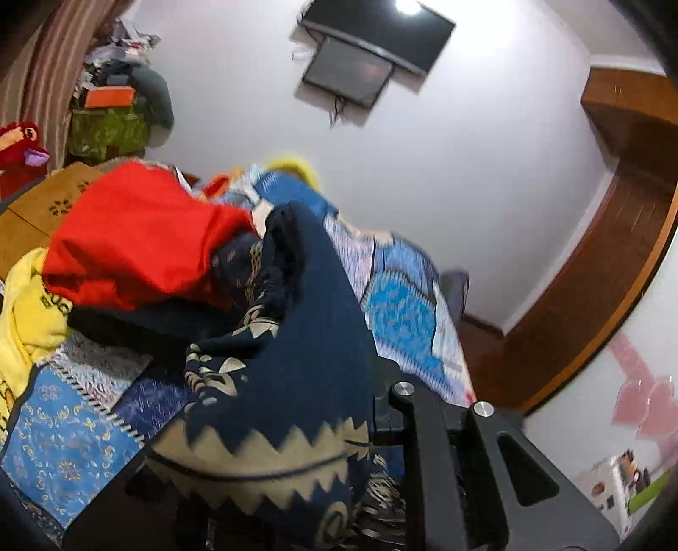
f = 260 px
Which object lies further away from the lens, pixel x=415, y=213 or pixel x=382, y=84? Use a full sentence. Of pixel x=415, y=213 and pixel x=382, y=84, the one farther from the camera is pixel x=415, y=213.
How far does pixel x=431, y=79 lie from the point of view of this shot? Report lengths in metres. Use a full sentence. The camera is separated from pixel x=431, y=79 by 1.03 m.
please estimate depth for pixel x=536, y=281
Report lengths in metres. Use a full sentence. In this image, the depth of pixel x=536, y=281 is roughly 1.70 m.
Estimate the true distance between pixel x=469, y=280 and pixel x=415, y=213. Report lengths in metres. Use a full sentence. The distance separating pixel x=469, y=280 and pixel x=415, y=213 is roughly 0.67 m.
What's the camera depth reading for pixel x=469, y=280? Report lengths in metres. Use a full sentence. The depth at pixel x=469, y=280 is 1.70 m.
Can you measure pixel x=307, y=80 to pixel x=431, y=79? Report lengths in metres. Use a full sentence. In the real scene, pixel x=307, y=80 and pixel x=431, y=79 are separated by 0.65 m, point to point.
